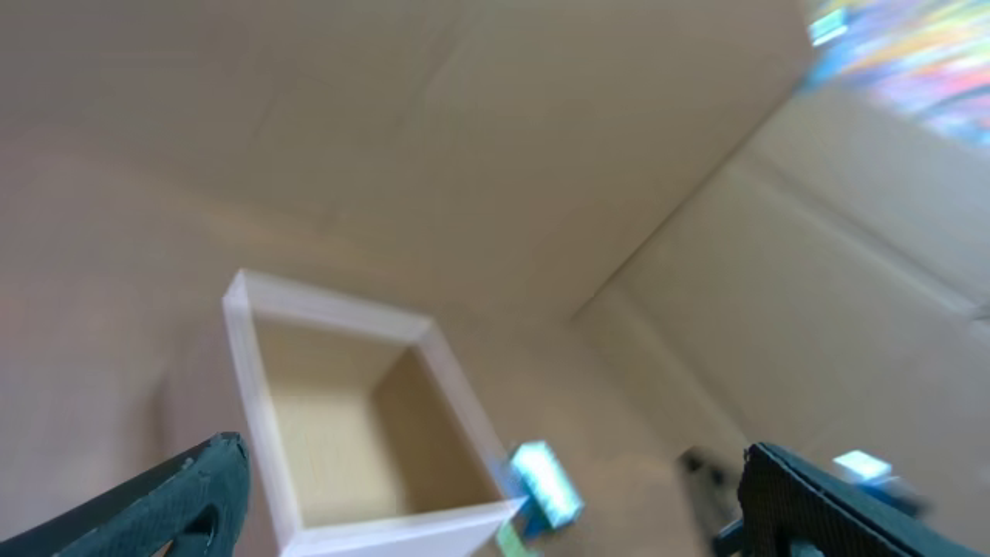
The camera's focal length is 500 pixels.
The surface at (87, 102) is 5.0 centimeters above the table.
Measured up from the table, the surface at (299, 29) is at 22.4 centimeters.
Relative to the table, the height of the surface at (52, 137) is 0.0 centimeters.
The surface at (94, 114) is 4.1 centimeters above the table.
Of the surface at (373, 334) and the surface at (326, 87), the surface at (373, 334) is lower.
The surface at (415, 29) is 29.9 centimeters above the table.
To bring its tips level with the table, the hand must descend 26.6 centimeters.
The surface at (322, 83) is 18.6 centimeters above the table.
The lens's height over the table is 31.9 centimeters.
